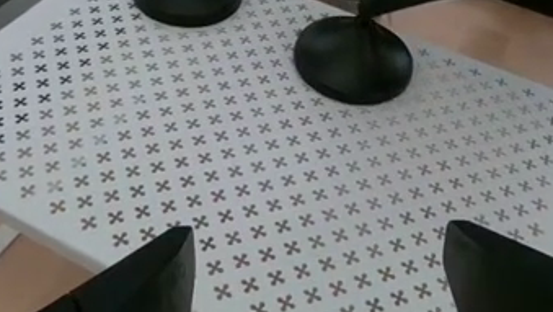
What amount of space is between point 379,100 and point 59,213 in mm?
170

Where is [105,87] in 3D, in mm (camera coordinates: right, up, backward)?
(-89, 36, -272)

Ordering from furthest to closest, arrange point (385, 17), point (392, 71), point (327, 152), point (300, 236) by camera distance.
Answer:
point (385, 17) → point (392, 71) → point (327, 152) → point (300, 236)

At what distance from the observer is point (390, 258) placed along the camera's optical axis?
0.23 m

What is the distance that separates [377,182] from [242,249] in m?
0.07

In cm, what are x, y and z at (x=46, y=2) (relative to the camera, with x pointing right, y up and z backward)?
(-13.7, 9.1, -30.9)

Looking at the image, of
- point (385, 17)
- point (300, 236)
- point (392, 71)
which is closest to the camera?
point (300, 236)

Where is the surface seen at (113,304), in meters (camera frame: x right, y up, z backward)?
(-0.022, -0.020, -0.071)

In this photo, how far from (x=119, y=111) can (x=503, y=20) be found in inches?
19.17

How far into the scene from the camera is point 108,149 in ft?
0.81

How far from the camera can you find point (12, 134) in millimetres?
246

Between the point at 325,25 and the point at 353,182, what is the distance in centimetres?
10.3

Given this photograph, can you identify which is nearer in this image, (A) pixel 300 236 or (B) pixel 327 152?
(A) pixel 300 236

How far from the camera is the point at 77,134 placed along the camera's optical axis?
251 millimetres

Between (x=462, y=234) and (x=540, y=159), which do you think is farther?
(x=540, y=159)

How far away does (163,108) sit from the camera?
0.27 metres

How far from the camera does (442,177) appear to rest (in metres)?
0.26

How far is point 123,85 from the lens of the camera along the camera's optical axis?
27.5 centimetres

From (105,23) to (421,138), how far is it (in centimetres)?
19.0

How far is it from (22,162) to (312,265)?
0.14m

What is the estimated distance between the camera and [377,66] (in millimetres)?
286

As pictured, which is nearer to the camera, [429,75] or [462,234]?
[462,234]

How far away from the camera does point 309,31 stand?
30.6 cm
